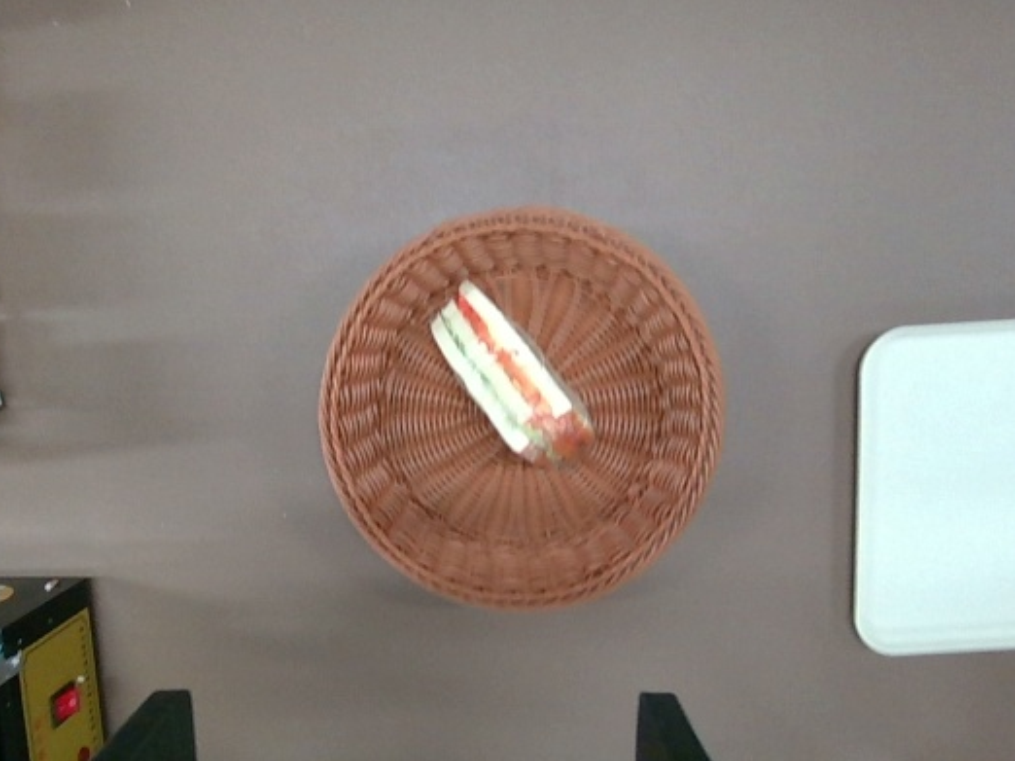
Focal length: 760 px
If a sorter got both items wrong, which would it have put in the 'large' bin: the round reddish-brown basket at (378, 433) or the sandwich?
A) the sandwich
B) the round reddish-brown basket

A

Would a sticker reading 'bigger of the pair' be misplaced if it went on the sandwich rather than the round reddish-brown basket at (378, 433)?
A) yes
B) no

A

